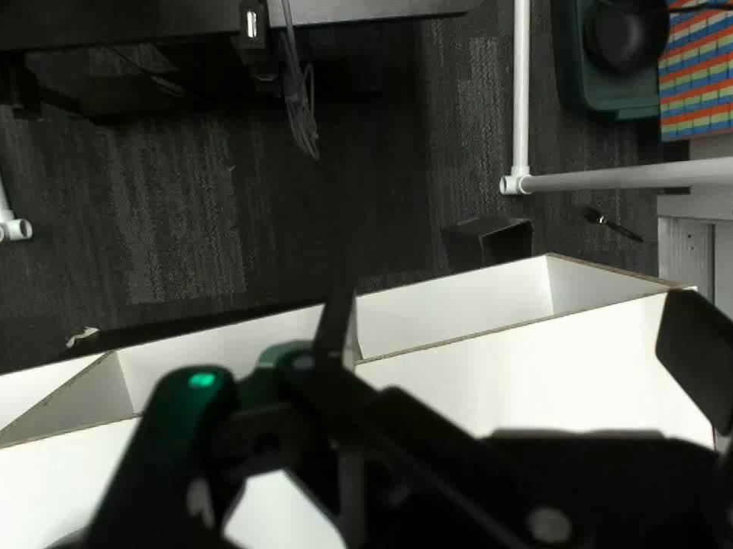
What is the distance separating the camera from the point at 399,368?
0.455 metres

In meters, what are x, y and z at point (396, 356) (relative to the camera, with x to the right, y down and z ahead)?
(0.025, 0.067, 0.453)

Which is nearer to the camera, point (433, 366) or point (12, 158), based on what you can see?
point (433, 366)

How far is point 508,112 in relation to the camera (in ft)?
3.952

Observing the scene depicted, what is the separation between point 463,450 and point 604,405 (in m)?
0.446

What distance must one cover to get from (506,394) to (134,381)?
1.603 feet

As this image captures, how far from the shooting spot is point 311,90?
1163 mm

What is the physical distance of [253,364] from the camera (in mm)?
735

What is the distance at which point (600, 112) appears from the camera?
1159 millimetres

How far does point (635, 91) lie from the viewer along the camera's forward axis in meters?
1.139

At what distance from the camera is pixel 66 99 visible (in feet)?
3.452

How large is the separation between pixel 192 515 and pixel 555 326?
0.423 meters

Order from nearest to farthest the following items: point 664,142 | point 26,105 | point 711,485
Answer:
point 711,485, point 26,105, point 664,142

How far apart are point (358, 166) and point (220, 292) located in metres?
0.400

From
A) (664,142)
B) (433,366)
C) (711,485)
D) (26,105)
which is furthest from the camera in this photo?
(664,142)

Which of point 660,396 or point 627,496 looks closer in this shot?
point 627,496

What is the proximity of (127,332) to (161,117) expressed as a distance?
447 millimetres

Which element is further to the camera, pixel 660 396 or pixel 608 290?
pixel 608 290

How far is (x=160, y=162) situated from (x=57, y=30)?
25.99 inches

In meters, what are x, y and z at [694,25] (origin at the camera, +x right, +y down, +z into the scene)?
(0.611, -0.465, 1.010)

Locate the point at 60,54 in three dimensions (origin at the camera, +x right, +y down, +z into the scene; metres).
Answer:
(-0.591, -0.428, 1.134)

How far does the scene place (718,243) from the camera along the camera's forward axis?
1154 millimetres

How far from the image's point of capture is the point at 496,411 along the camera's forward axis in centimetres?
46.8
